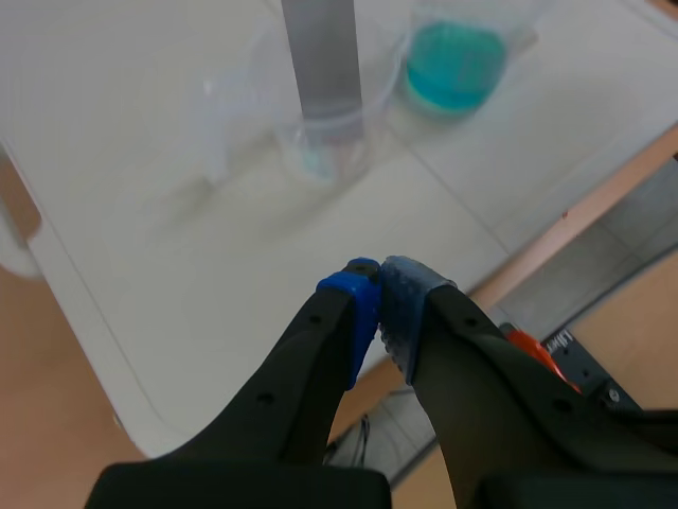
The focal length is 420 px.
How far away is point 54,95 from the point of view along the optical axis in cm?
35.8

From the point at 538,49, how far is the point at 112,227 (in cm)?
39.2

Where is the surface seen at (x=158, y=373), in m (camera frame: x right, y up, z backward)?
(-0.124, -0.075, -0.280)

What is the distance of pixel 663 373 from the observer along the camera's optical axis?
465mm

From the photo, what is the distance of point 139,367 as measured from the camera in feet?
0.924

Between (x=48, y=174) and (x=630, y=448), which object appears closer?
(x=630, y=448)

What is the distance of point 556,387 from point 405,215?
0.255 meters

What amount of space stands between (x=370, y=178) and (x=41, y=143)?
0.274m

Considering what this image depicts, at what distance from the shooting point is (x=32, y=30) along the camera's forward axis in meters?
0.383

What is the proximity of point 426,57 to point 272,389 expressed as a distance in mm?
308

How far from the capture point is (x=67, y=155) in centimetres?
33.9

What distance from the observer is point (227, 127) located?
0.347m

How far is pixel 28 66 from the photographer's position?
0.369m

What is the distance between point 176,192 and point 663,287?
559mm

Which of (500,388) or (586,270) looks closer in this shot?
(500,388)

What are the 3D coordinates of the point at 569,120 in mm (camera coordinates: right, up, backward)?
(189, 119, -344)

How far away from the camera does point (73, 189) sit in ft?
1.078

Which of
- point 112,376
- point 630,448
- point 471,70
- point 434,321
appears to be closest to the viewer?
point 630,448

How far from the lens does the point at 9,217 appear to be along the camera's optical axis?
326 mm

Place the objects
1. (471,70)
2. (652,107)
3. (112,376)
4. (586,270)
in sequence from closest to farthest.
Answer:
(112,376), (471,70), (652,107), (586,270)

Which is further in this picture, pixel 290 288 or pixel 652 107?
pixel 652 107

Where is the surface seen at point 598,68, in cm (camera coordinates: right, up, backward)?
(22.4, 17.1, -36.1)

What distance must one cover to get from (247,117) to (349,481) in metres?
0.347
